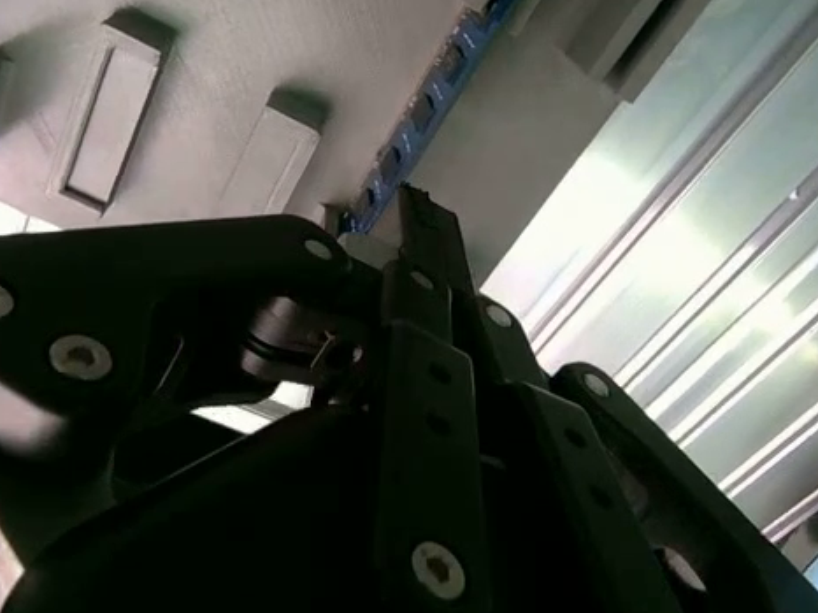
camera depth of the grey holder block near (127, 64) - 0.19 m.
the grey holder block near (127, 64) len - 0.06 m.
